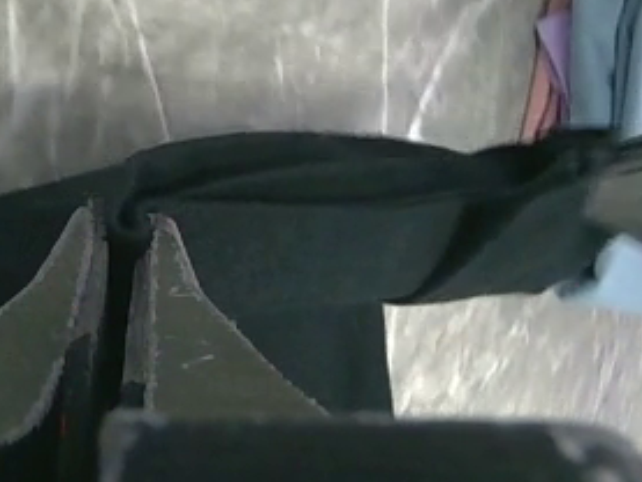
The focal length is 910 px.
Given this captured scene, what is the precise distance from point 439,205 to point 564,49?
0.284 metres

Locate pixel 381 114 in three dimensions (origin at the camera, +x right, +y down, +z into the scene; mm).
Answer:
(26, -56, 406)

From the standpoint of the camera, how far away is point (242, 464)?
3.3 cm

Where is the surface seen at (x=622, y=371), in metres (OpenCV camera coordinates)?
(0.216, 0.092, 0.722)

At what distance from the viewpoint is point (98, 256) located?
0.119 m

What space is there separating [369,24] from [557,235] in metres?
0.135

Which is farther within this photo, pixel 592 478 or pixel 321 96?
pixel 321 96

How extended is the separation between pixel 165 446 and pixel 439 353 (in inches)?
17.89

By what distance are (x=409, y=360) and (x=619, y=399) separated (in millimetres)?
326

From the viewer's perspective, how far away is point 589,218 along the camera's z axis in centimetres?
30.2

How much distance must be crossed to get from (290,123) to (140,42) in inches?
3.40

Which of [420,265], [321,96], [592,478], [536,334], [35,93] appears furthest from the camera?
[536,334]

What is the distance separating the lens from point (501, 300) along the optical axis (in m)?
0.533

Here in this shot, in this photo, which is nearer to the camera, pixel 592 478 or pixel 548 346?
pixel 592 478

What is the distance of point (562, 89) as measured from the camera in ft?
1.710

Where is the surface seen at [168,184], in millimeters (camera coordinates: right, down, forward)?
(-35, -13, 204)

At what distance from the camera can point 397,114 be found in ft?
1.369

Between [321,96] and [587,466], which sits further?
[321,96]

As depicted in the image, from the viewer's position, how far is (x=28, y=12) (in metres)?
0.246

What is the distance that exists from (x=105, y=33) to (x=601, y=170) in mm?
158

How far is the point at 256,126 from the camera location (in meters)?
0.337

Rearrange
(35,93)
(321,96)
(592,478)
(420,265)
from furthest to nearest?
(321,96), (420,265), (35,93), (592,478)

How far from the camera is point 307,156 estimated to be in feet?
0.772
